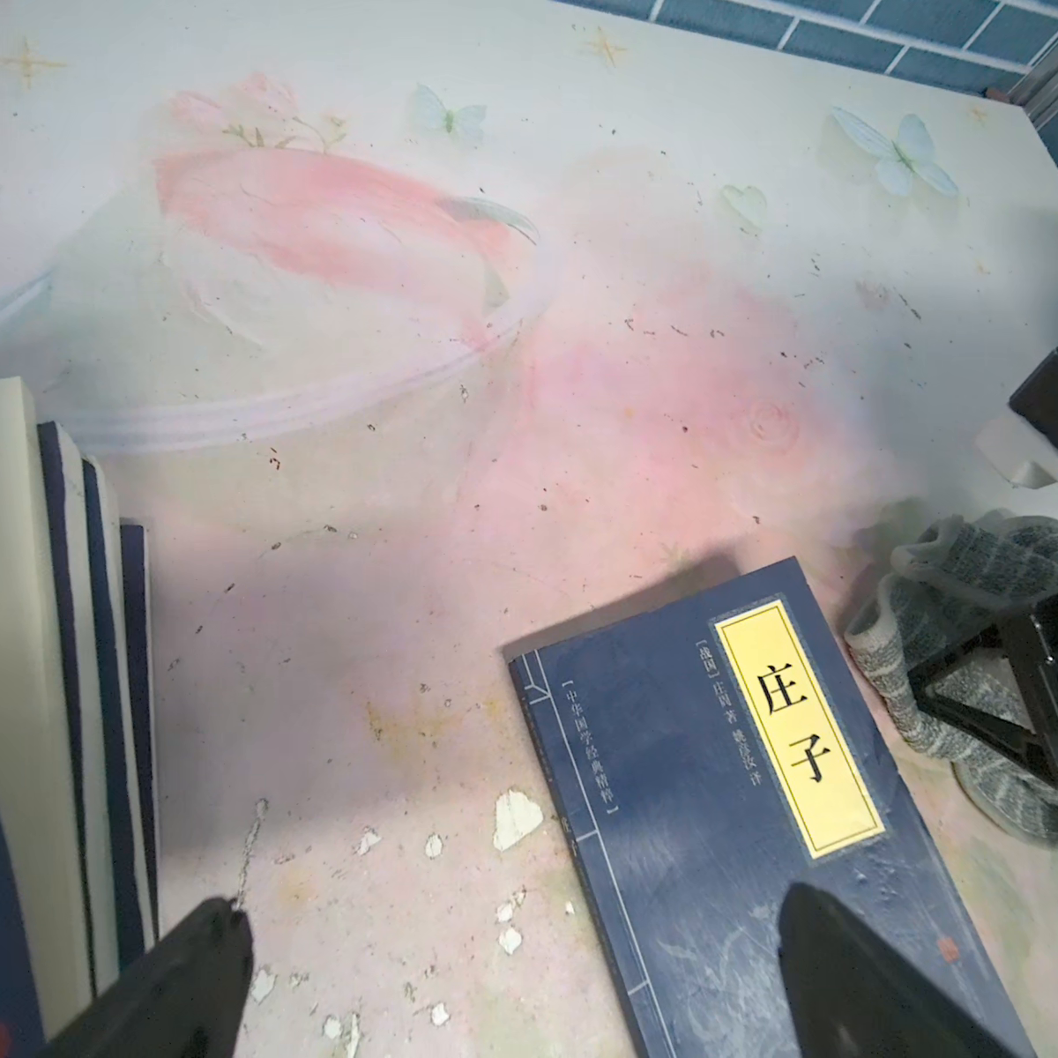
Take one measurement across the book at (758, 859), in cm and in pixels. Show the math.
True size ≈ 12.9 cm
Endpoints: (595, 918), (913, 805)
Size in pixels = sqrt((913 - 595)^2 + (918 - 805)^2) = 337 px
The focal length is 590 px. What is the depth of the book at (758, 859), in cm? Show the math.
Depth = focal length * true size / size in pixels = 590 * 12.9 / 337 = 22.6 cm
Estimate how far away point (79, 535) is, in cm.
16.8
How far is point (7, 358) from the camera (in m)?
0.219
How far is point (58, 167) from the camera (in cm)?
24.8
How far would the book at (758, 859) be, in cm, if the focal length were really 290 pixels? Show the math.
Depth = focal length * true size / size in pixels = 290 * 12.9 / 337 = 11.1 cm
